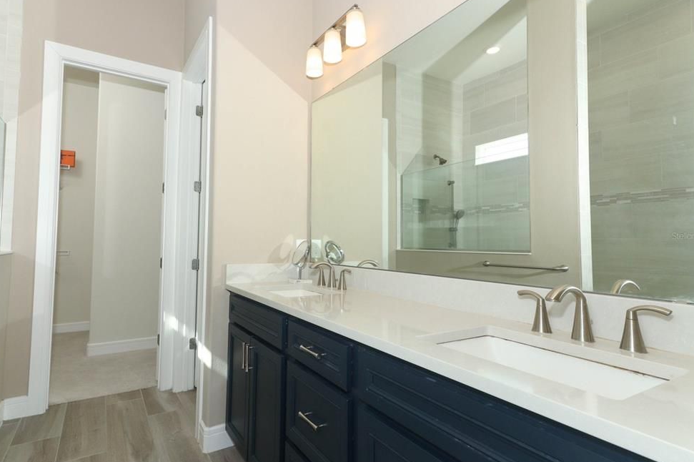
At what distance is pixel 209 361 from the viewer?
6.80 ft

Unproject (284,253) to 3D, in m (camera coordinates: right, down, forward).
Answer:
(-0.39, 0.14, 2.35)

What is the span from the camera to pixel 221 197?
6.88 feet

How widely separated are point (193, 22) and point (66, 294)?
3.51 metres

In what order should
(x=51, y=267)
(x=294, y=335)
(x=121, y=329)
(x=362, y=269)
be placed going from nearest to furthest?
(x=294, y=335) < (x=362, y=269) < (x=51, y=267) < (x=121, y=329)

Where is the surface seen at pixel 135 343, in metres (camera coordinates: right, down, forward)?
(-2.09, 1.11, 3.72)

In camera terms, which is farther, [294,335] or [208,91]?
[208,91]

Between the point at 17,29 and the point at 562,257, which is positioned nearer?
the point at 562,257

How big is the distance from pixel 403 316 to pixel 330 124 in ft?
4.64

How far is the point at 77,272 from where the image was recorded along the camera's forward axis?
440 centimetres

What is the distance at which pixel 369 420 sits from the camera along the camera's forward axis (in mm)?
991

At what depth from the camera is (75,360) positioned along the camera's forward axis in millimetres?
3369

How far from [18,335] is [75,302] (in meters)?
2.40

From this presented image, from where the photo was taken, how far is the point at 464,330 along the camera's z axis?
1088 mm

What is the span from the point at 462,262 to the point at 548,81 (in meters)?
0.66

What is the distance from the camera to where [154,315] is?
3.81 m

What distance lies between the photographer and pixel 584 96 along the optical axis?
108 cm

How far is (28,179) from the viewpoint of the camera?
2.35 m

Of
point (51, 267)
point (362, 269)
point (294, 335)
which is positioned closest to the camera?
point (294, 335)

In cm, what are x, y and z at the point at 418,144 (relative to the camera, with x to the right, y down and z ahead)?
(32, -38, 168)

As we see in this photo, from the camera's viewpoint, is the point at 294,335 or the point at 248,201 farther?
the point at 248,201

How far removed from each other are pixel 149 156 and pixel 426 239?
3344mm

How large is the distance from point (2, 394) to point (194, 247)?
1360mm
